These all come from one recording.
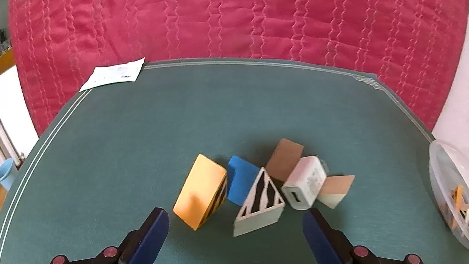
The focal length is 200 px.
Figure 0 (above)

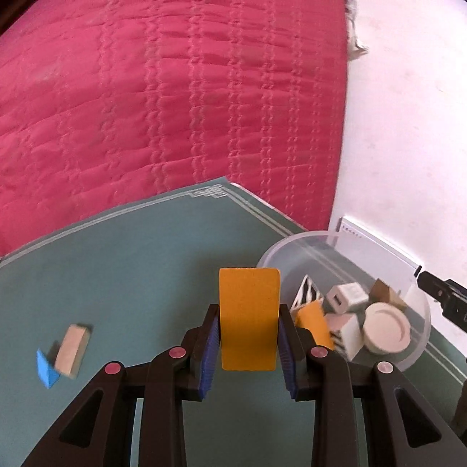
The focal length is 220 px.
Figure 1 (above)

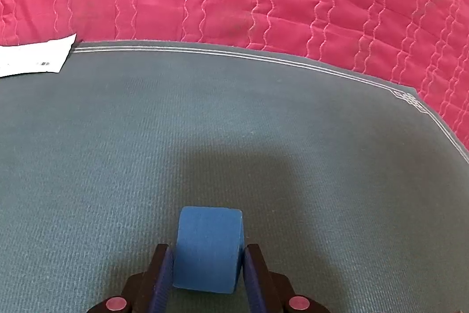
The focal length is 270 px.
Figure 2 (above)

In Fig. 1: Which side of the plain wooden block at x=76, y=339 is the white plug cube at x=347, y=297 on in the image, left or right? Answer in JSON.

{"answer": "right"}

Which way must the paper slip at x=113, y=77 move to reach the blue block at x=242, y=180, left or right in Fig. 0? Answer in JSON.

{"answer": "right"}

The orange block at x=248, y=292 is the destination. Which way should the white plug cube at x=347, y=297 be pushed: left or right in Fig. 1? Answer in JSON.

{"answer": "left"}

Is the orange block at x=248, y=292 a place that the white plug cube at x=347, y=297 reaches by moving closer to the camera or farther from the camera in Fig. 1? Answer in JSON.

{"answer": "closer"}

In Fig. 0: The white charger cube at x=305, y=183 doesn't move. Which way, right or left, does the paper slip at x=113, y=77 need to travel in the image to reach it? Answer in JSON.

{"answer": "right"}

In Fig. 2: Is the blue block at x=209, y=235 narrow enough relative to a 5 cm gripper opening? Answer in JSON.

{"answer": true}

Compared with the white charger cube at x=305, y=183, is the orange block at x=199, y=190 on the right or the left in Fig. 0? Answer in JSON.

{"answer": "left"}

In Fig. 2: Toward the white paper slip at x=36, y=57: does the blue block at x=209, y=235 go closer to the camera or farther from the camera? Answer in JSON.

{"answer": "farther"}

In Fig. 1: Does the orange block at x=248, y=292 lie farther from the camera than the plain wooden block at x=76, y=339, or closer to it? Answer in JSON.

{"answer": "closer"}

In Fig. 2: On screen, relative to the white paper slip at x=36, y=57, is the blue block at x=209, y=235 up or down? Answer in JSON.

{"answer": "down"}

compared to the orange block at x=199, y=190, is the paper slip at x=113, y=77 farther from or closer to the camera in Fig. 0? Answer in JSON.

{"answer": "farther"}

